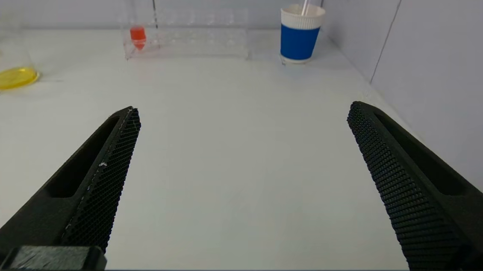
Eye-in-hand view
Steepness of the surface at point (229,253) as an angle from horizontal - 0°
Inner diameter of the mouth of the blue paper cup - 7 centimetres
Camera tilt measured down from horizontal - 39°
